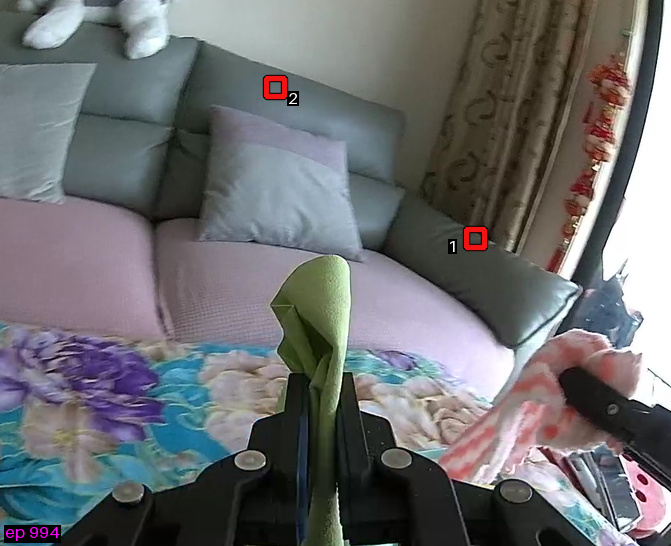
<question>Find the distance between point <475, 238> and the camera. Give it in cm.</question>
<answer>115.7 centimetres.</answer>
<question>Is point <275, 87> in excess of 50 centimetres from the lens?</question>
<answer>Yes.</answer>
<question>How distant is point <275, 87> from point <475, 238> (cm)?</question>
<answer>76.4 centimetres.</answer>
